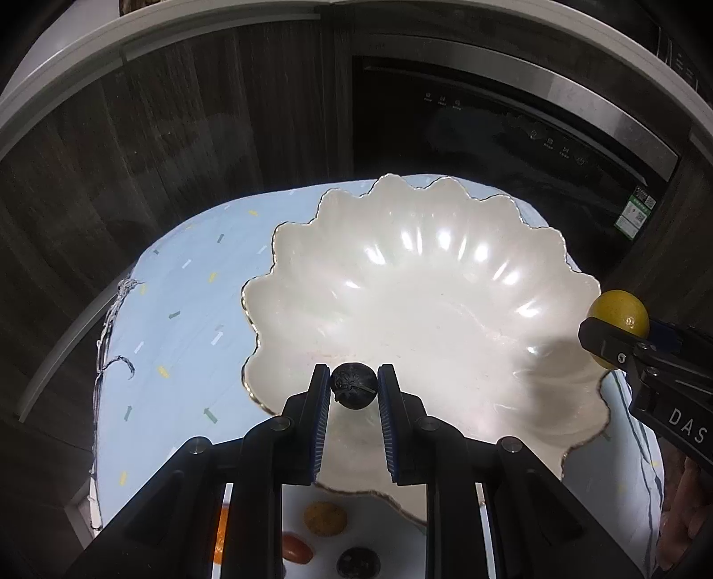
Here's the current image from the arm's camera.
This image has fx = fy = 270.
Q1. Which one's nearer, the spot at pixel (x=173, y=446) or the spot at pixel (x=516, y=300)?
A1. Out of the spot at pixel (x=173, y=446) and the spot at pixel (x=516, y=300), closest to the camera is the spot at pixel (x=173, y=446).

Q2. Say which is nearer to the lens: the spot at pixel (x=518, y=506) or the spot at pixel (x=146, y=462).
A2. Of the spot at pixel (x=146, y=462) and the spot at pixel (x=518, y=506), the one nearer the lens is the spot at pixel (x=518, y=506).

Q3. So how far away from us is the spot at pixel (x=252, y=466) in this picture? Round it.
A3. The spot at pixel (x=252, y=466) has a depth from the camera of 0.06 m.

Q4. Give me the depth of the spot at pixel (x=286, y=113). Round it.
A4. The z-distance from the camera to the spot at pixel (x=286, y=113) is 0.42 m.

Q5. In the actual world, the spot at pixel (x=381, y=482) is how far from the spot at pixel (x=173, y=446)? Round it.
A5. Measured point to point, the spot at pixel (x=381, y=482) and the spot at pixel (x=173, y=446) are 0.17 m apart.

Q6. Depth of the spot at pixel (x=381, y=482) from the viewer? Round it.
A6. The photo places the spot at pixel (x=381, y=482) at a depth of 0.12 m.

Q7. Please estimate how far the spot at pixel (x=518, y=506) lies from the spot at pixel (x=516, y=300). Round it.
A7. The spot at pixel (x=518, y=506) and the spot at pixel (x=516, y=300) are 0.23 m apart.

